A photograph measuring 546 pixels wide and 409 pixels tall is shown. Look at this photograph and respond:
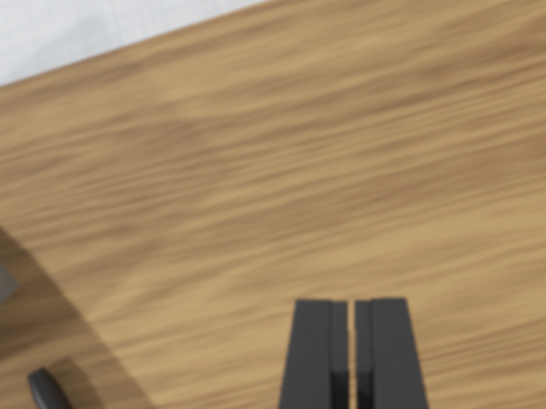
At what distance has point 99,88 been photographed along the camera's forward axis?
0.24 m

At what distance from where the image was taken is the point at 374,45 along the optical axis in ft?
0.69

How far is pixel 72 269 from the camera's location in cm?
23.8

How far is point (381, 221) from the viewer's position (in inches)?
8.28

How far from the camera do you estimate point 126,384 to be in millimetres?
232

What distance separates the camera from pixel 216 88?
22.5cm

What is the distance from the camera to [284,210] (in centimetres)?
21.9
